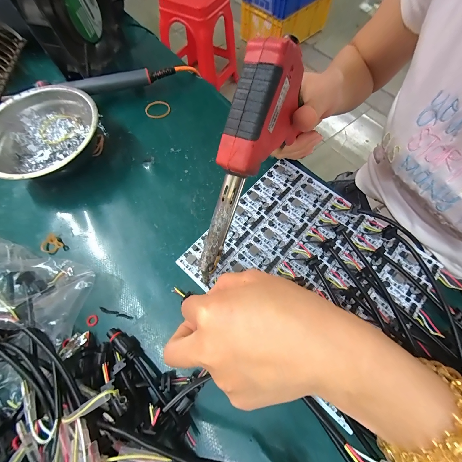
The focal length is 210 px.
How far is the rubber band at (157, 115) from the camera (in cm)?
29.3
